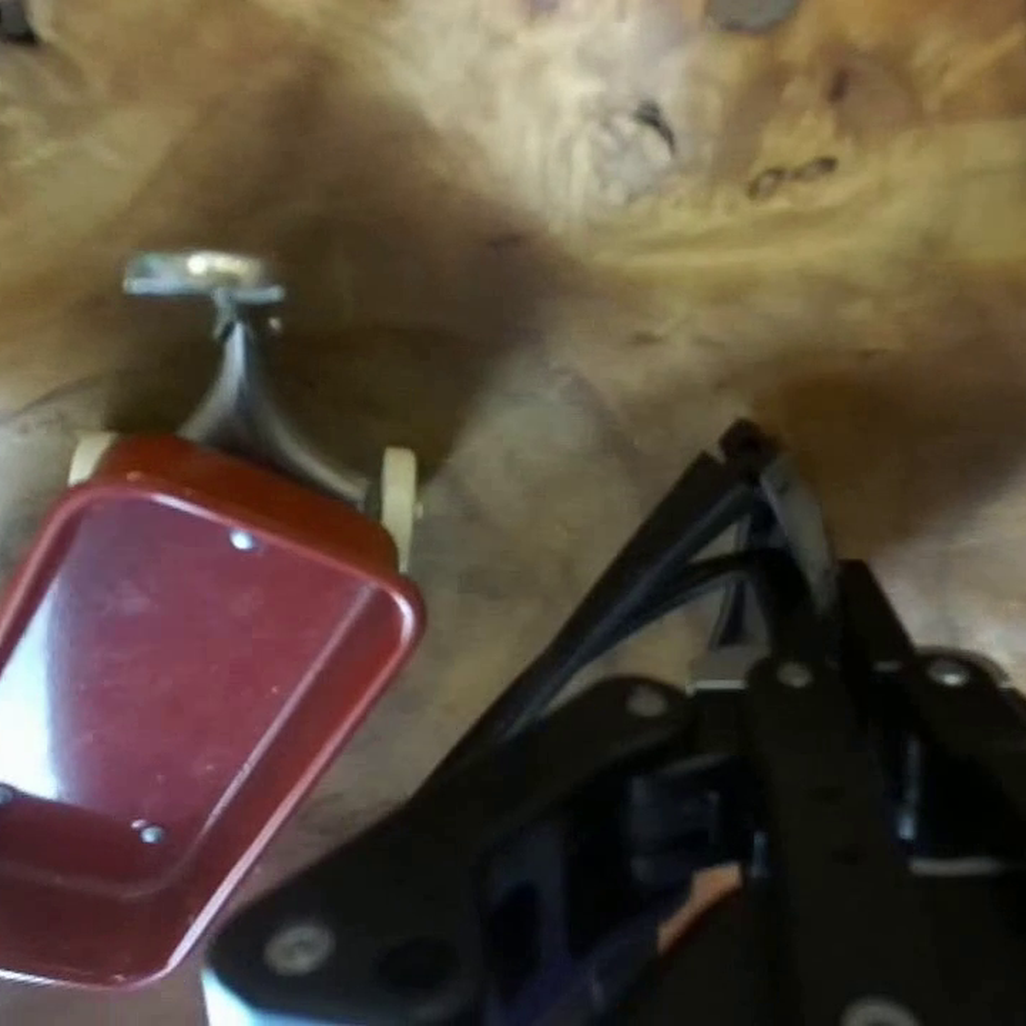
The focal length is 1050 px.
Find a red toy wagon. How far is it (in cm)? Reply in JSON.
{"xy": [160, 700], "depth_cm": 15.7}
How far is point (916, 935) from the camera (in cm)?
7.7
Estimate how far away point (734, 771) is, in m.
0.122
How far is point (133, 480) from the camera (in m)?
0.130
